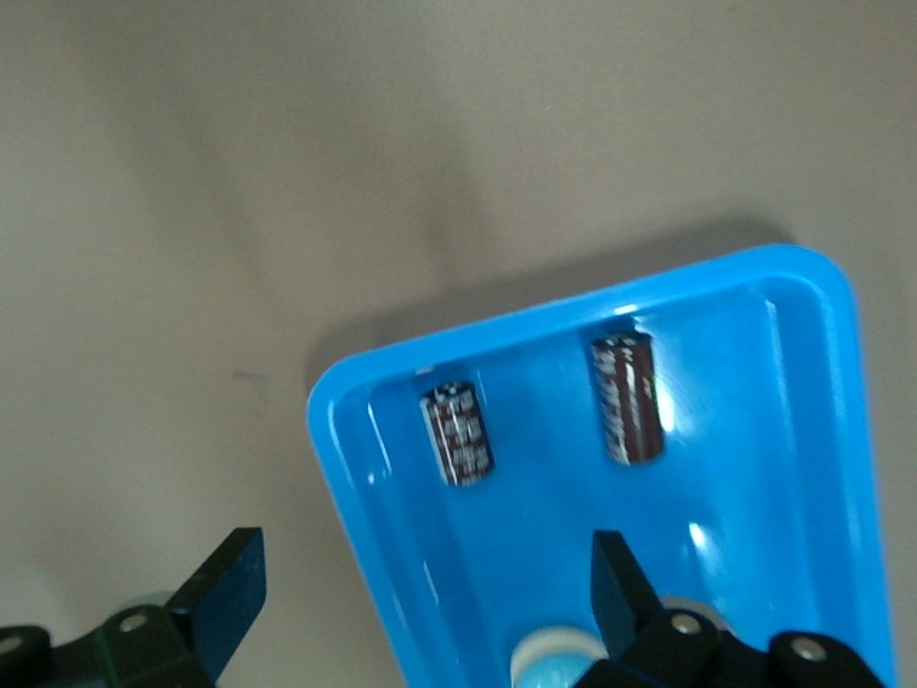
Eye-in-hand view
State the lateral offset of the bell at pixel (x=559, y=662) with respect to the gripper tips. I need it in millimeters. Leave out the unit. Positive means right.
+65
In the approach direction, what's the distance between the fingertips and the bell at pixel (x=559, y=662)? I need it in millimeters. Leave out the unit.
139
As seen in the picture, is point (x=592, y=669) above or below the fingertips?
below
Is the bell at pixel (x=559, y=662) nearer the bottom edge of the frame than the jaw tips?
yes
